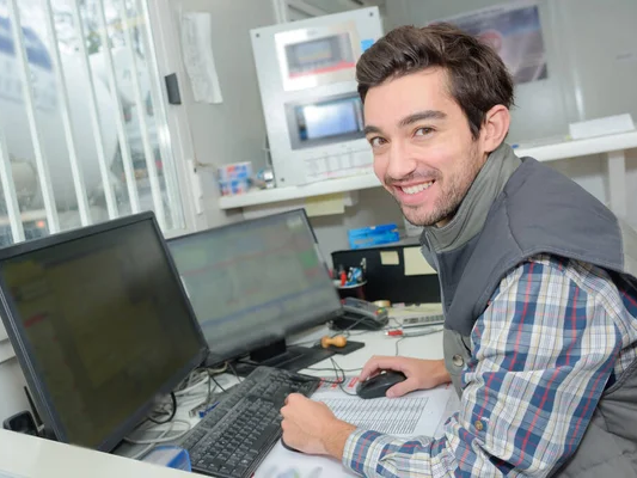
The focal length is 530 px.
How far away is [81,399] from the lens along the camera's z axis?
31.0 inches

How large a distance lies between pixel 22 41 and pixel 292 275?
33.5 inches

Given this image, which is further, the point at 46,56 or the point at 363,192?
the point at 363,192

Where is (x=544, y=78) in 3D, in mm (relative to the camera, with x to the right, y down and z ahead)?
(1408, -1003, 3360)

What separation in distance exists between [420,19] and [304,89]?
87.2 inches

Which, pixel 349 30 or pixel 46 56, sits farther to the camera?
pixel 349 30

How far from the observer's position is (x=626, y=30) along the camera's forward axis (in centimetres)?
320

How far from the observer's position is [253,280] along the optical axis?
1.39 meters

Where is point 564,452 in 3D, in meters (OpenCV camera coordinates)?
(0.33, 0.28, 0.72)

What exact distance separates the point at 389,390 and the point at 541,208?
0.52 meters

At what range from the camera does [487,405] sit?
27.8 inches

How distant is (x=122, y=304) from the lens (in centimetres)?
96

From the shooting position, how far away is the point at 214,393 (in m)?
1.20

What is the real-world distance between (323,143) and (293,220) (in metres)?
0.35

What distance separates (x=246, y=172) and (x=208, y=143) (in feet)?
0.54

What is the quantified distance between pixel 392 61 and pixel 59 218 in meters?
0.82

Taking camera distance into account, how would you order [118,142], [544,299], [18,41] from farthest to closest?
1. [118,142]
2. [18,41]
3. [544,299]

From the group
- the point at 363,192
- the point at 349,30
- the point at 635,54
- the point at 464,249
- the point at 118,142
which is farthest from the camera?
the point at 635,54

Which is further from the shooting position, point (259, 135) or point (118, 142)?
point (259, 135)

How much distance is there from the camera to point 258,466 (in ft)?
2.89

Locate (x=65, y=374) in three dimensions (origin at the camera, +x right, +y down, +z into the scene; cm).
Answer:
(-37, 20, 77)

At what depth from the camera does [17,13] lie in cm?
114

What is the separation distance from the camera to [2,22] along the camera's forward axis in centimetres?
111
